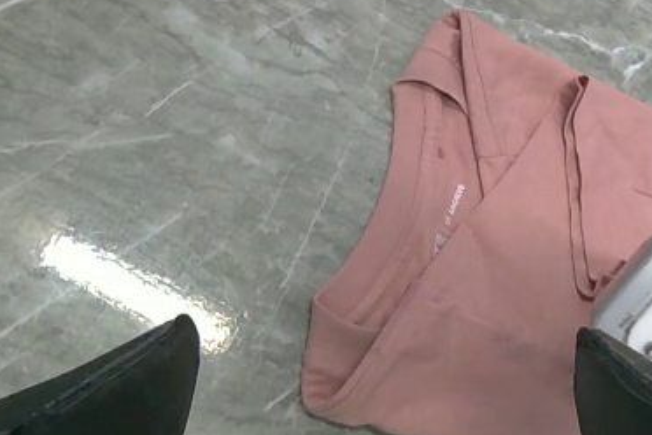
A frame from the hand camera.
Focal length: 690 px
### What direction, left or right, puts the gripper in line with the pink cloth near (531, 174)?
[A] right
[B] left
A

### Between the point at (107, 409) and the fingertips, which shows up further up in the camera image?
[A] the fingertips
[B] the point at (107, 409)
A

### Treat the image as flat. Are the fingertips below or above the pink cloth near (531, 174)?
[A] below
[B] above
A

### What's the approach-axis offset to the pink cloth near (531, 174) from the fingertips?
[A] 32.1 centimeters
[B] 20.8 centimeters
B

